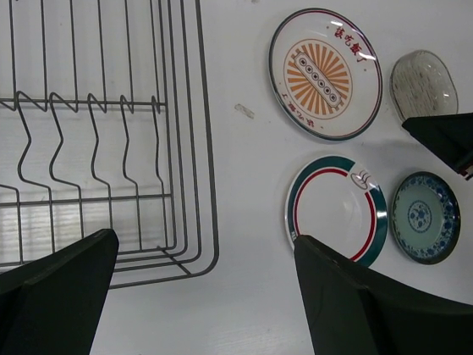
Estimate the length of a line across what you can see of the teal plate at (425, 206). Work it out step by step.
Real span ≈ 15.0 cm
Edge pixels: (426, 172), (426, 263)
Span in pixels = 263 − 172 = 91 px
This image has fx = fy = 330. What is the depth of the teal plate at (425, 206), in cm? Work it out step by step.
Distance from the camera = focal length × real span ÷ span in pixels = 330 × 15.0 ÷ 91 = 54.4 cm
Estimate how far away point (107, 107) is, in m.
0.40
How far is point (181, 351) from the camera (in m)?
0.40
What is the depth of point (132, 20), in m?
0.41
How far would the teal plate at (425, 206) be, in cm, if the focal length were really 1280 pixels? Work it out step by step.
Distance from the camera = focal length × real span ÷ span in pixels = 1280 × 15.0 ÷ 91 = 211.0 cm
